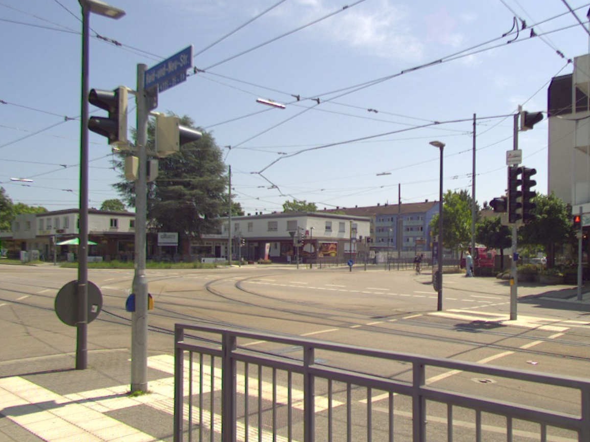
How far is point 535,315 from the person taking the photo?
12.1 m

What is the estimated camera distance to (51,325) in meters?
10.4

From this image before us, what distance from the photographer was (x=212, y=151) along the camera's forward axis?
68.1 m

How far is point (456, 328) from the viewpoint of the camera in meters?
10.1

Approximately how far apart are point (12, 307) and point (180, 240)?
2171 inches

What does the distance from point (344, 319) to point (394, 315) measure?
146 centimetres

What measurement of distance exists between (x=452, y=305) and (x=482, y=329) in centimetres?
503

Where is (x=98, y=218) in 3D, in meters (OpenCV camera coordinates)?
(-26.86, -0.28, 73.71)

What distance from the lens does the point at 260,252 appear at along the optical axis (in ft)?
264

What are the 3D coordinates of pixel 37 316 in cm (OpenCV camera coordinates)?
(-553, 203, 1162)

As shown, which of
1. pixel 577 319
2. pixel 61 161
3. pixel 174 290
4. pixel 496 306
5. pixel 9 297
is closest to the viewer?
pixel 577 319

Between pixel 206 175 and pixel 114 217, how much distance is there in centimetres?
2020

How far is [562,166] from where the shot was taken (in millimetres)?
30309

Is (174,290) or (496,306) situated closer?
(496,306)

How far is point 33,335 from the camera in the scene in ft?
29.6

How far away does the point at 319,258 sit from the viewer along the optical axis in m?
71.8

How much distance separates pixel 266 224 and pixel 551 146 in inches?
1968

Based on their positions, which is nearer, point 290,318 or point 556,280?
point 290,318

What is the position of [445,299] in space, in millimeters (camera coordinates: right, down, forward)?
(5259, 2639, 17245)

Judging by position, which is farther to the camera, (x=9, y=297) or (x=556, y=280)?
(x=556, y=280)

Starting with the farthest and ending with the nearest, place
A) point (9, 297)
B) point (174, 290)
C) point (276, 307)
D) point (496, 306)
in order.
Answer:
point (174, 290) → point (9, 297) → point (496, 306) → point (276, 307)

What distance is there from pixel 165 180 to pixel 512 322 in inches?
2241

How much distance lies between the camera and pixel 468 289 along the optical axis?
2253cm
